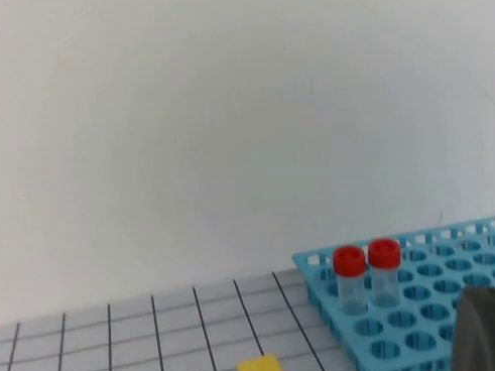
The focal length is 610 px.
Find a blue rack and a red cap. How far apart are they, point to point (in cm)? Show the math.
Blue rack: pixel (398, 346), depth ~ 53.5 cm
Red cap: pixel (384, 252), depth ~ 57.0 cm
Difference across the image ~ 7.7 cm
Depth difference = 57.0 - 53.5 = 3.5 cm
Total distance = sqrt(difference across the image**2 + depth difference**2) = sqrt(7.7**2 + 3.5**2) = 8.5 cm
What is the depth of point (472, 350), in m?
0.10
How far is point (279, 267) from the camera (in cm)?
77.5
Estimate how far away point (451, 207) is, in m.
0.80
